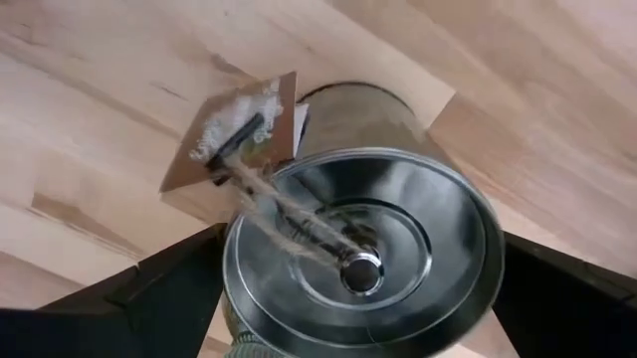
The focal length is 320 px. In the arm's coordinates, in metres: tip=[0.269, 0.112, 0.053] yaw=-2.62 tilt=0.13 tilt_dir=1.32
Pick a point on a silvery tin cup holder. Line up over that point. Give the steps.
Silvery tin cup holder: pixel (363, 244)
Where the gripper would land: (354, 235)
Gap right in the picture ≈ 0.002 m
Gap up in the picture ≈ 0.014 m, after correcting for the viewing angle (in raw pixels, the point is below the landing spot)
Picture right, in the arm's axes = (cos(yaw), sin(yaw)) = (cos(-2.62), sin(-2.62)) = (-0.867, -0.498)
Picture up, in the arm's axes = (-sin(yaw), cos(yaw)) = (0.498, -0.867)
Move = gap right × picture right + gap up × picture up = 0.002 × (-0.867, -0.498) + 0.014 × (0.498, -0.867) = (0.005, -0.013) m
Goal = tip + move = (0.269, 0.112) + (0.005, -0.013) = (0.274, 0.099) m
Distance to move = √(0.005² + (-0.013)²) = 0.014 m
Already lined up (within 0.02 m)? 0.014 < 0.02, so yes
